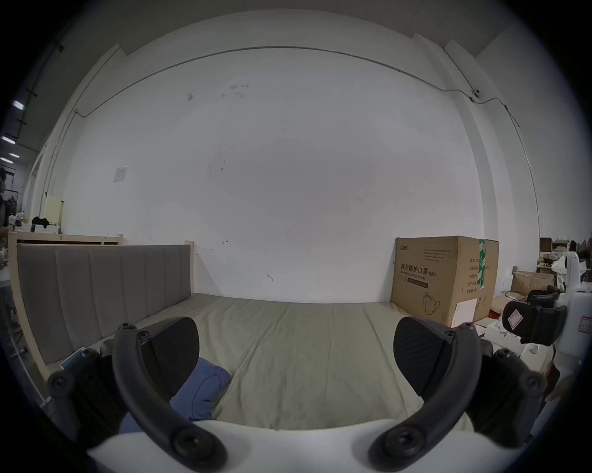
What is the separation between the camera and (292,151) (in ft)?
3.969

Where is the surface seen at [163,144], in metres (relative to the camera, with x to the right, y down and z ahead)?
(-1.234, -0.860, 1.169)

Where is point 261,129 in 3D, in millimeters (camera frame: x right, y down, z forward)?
(-277, -860, 1205)

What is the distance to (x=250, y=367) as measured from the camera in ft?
1.475

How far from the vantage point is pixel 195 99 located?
1197 mm

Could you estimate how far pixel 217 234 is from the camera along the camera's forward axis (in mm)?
1173

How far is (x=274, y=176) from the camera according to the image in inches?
47.25

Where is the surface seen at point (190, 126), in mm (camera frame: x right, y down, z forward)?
(-951, -1004, 1184)

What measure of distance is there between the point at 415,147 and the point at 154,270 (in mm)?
2173

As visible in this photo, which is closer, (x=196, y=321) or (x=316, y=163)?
(x=196, y=321)

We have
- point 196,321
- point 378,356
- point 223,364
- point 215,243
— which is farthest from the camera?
point 215,243

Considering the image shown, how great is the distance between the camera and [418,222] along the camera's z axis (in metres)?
1.234

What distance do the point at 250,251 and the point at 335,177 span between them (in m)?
0.807

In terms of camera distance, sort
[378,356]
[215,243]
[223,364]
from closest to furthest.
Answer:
[223,364] → [378,356] → [215,243]

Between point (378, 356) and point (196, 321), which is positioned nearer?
point (378, 356)

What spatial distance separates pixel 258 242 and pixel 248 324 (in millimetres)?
571

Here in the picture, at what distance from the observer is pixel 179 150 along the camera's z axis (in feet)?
3.853

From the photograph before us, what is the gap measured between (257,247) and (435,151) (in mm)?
1905

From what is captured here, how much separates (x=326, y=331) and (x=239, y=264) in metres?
0.740

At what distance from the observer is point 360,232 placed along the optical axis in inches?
47.91

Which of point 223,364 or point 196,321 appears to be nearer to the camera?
point 223,364

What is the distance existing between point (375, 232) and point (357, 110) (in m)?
1.114

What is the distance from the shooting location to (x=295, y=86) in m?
1.234
